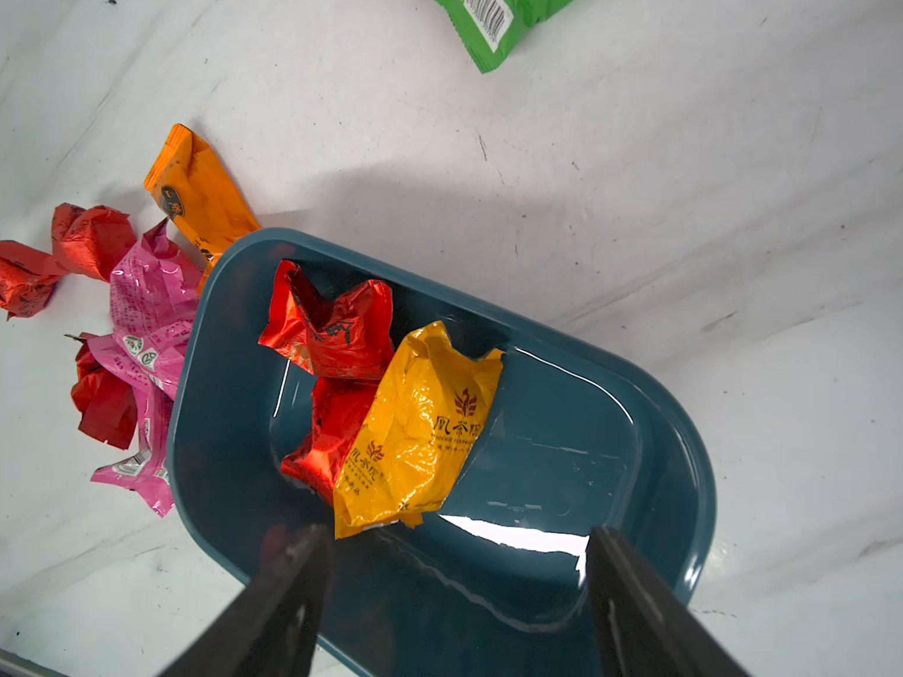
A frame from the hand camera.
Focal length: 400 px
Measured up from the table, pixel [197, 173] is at 0.018 m.
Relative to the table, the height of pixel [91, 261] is 0.036 m.
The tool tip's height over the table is 0.122 m.
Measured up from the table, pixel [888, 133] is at 0.000 m.
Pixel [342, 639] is 0.060 m above the table.
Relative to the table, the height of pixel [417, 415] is 0.054 m.
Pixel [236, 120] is 0.000 m above the table.
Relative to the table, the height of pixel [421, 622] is 0.031 m.
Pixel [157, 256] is 0.029 m above the table.
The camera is 0.211 m above the table.
